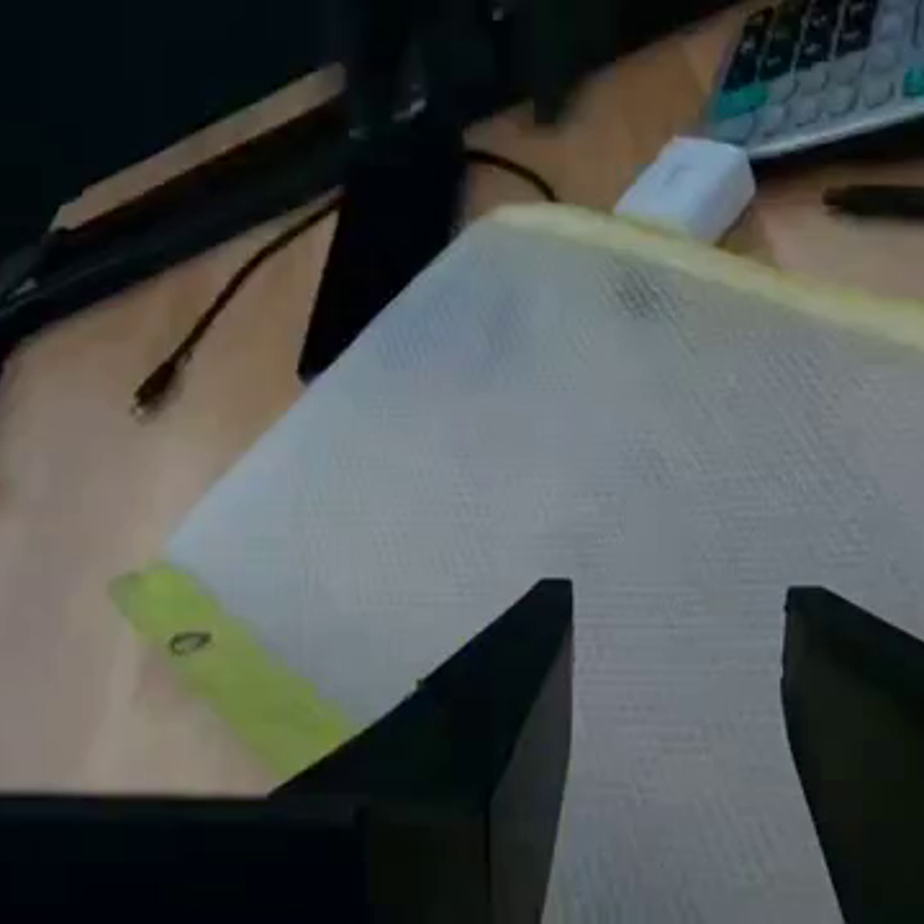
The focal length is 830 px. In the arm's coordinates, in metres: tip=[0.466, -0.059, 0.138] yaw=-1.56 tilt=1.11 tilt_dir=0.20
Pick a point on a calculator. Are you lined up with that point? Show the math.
Calculator: pixel (871, 52)
Going straight down, the gripper lands at: (819, 886)
Gap right in the picture: about 0.085 m
Gap up in the picture: about 0.292 m
Picture right, in the arm's axes = (cos(yaw), sin(yaw)) = (cos(-1.56), sin(-1.56)) = (0.011, -1.000)
Picture up, in the arm's axes = (-sin(yaw), cos(yaw)) = (1.000, 0.011)
Move = gap right * picture right + gap up * picture up = 0.085 * (0.011, -1.000) + 0.292 * (1.000, 0.011) = (0.293, -0.082) m
Target = tip + move = (0.466, -0.059) + (0.293, -0.082) = (0.759, -0.141) m
Distance to move = sqrt(0.293^2 + (-0.082)^2) = 0.304 m
Lined up (within 0.02 m)? 0.304 >= 0.02, so no
